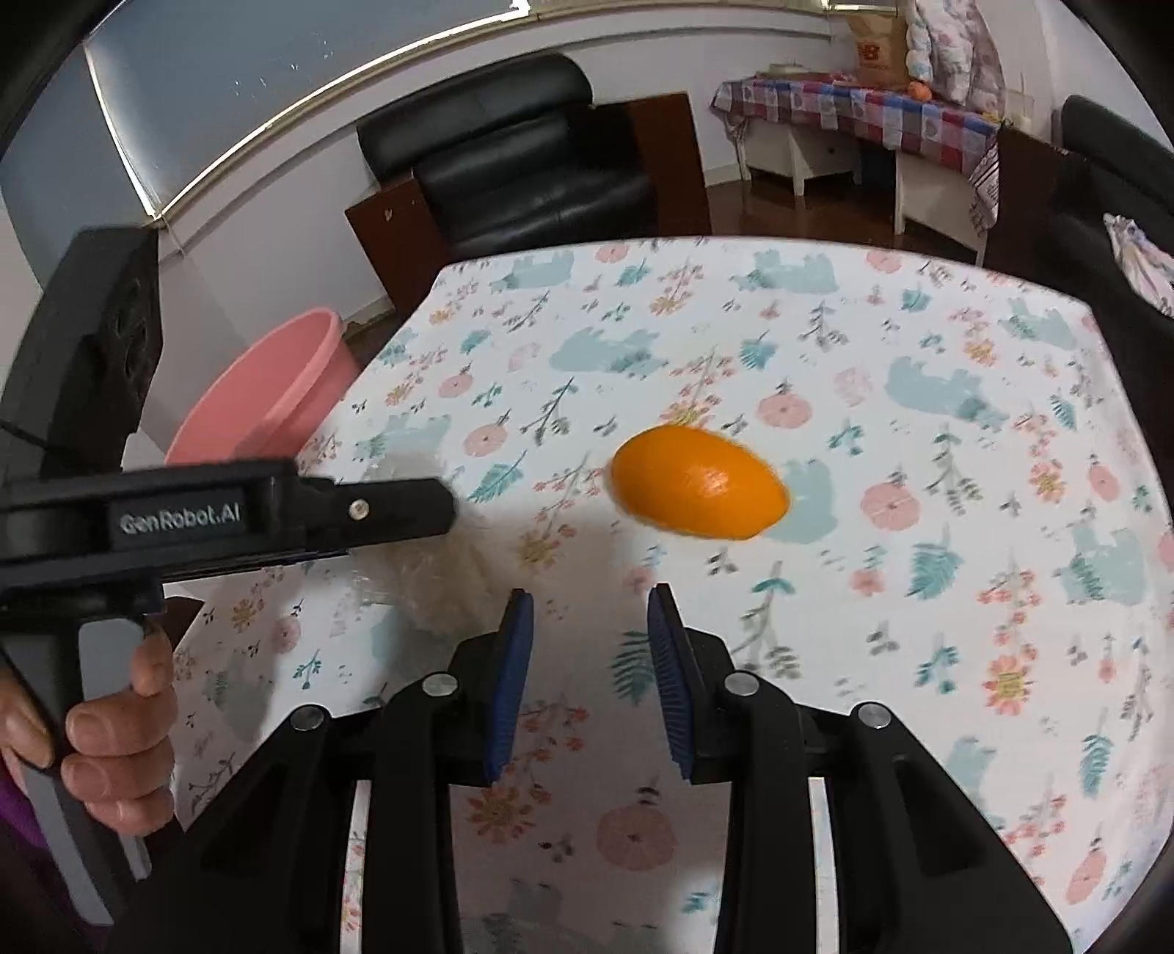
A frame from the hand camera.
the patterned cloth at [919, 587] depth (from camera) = 4.6 inches
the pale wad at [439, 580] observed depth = 6.8 inches
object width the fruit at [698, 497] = 1.4 inches
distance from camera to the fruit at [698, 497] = 5.7 inches
